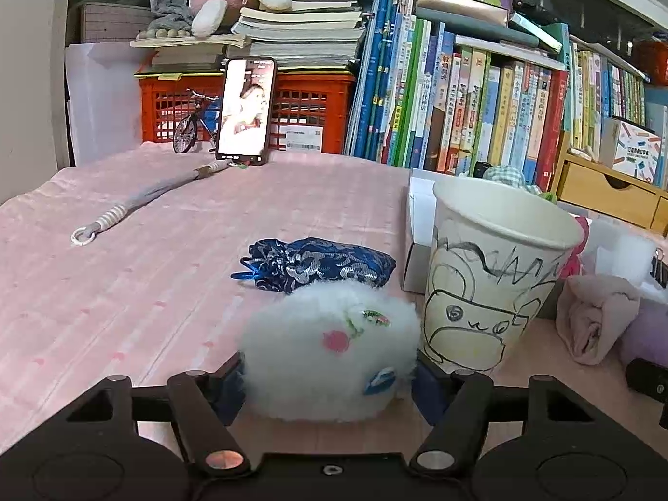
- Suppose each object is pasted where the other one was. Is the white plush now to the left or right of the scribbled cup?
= right
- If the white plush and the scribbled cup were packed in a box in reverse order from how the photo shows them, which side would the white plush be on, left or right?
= right
